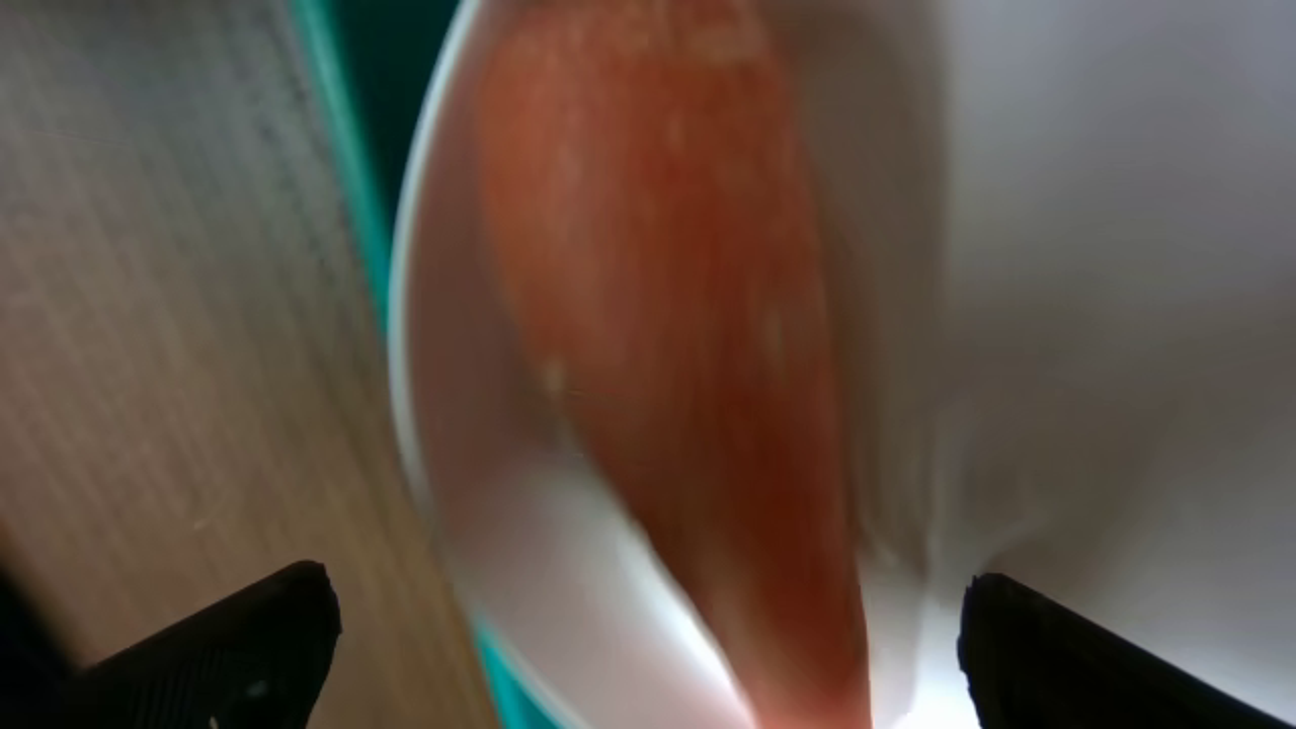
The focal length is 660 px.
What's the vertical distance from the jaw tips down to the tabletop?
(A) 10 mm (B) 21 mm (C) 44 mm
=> B
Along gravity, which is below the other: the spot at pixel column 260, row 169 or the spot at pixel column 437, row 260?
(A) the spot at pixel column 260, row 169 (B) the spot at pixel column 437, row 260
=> A
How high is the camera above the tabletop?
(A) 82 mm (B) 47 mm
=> A
